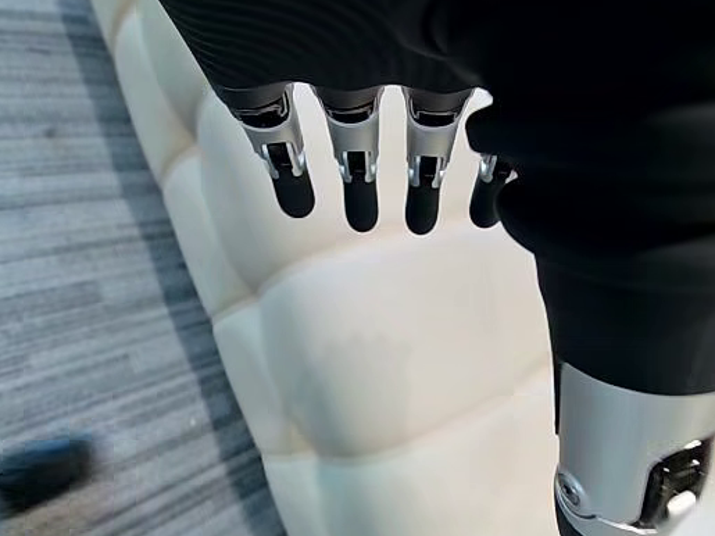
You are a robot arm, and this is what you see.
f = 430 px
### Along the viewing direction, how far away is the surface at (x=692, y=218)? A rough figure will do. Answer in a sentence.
That's 4cm.

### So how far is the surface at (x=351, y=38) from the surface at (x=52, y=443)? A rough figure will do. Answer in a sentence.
That's roughly 62cm.

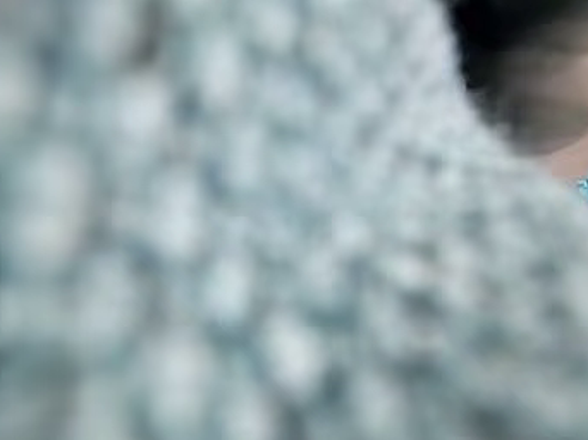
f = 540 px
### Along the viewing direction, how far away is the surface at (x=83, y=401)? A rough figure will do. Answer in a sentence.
That's 6cm.

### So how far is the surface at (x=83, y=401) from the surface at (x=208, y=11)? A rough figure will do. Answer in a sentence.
That's roughly 5cm.

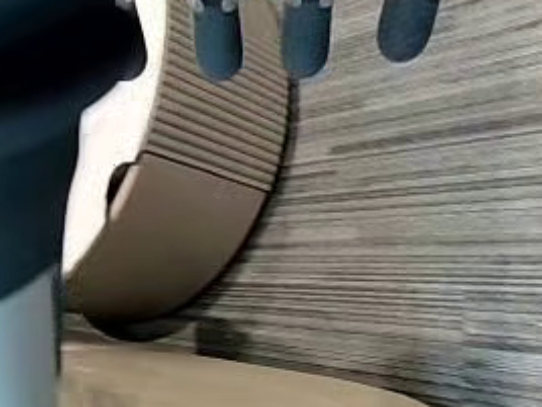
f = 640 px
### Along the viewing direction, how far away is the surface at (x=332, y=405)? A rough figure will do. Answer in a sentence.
That's 57cm.

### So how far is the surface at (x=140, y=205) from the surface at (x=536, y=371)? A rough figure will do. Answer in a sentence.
That's roughly 44cm.

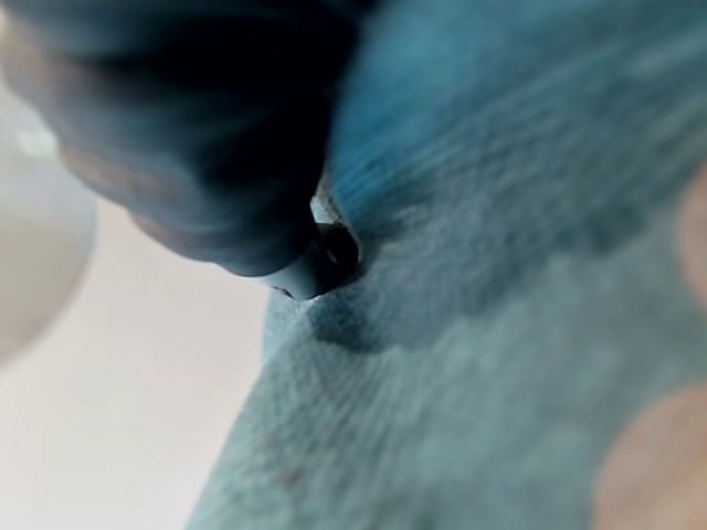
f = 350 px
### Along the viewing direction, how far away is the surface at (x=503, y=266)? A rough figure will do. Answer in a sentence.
That's 7cm.

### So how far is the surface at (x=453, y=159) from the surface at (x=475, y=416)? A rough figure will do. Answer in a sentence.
That's roughly 5cm.

